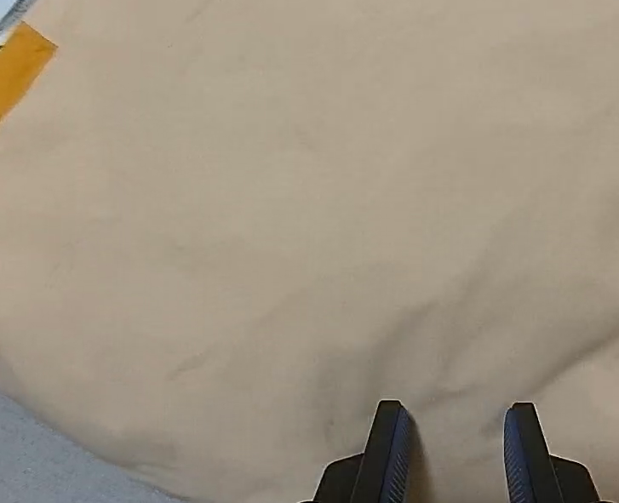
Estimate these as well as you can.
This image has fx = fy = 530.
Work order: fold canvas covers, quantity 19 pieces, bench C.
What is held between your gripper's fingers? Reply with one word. Nothing
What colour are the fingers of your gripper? Your gripper's fingers are mostly black.
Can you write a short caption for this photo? A robot's open gripper hovers over a wrinkled sheet of tan material.
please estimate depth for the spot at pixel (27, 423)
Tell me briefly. Maybe 21.3 centimeters.
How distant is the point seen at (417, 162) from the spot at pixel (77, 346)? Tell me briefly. Approximately 13.9 centimeters.
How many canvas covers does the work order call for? 19 pieces
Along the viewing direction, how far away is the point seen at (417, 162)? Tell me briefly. Looks like 16.1 centimeters.
